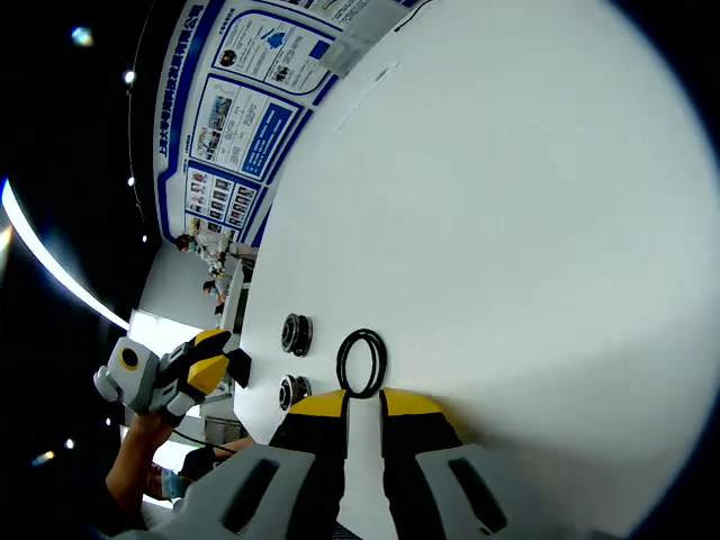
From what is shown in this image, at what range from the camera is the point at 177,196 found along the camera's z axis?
8.087 ft

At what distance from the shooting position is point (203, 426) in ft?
8.116

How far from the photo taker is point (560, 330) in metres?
0.062

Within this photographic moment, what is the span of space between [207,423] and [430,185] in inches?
163.17

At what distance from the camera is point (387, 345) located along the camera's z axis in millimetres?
135

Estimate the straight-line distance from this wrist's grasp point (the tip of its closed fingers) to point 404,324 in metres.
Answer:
0.041

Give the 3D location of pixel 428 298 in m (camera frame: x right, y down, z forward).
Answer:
(0.033, 0.011, 0.121)

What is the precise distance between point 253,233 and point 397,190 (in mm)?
3752

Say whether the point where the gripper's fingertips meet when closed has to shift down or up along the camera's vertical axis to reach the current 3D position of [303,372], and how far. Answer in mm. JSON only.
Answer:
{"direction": "down", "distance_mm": 32}

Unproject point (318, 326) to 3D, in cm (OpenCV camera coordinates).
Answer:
(-4.3, 4.5, 21.6)

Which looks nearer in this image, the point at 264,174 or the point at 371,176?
the point at 371,176

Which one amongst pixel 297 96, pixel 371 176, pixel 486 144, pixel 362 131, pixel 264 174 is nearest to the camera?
pixel 486 144

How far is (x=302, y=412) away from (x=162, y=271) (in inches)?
185.62

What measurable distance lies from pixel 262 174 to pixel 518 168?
115.12 inches

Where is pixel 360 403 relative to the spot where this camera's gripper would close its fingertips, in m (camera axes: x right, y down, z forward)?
(-0.007, 0.019, 0.013)

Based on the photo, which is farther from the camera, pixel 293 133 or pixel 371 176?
pixel 293 133

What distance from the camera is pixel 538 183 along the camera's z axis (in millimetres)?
80

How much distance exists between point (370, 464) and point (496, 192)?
0.548 feet

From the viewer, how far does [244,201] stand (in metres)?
2.798

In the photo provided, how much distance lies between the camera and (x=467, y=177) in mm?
118

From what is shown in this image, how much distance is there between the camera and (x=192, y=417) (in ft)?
8.059

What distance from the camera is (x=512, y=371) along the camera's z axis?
0.073 meters

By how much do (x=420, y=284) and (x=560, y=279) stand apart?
76 millimetres

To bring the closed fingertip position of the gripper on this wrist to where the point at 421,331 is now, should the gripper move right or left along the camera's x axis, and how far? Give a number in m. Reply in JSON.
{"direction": "right", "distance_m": 0.025}

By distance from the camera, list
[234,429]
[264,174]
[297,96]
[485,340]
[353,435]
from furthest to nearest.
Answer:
1. [234,429]
2. [264,174]
3. [297,96]
4. [353,435]
5. [485,340]

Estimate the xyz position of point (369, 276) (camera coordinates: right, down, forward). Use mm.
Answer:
(4, -2, 173)
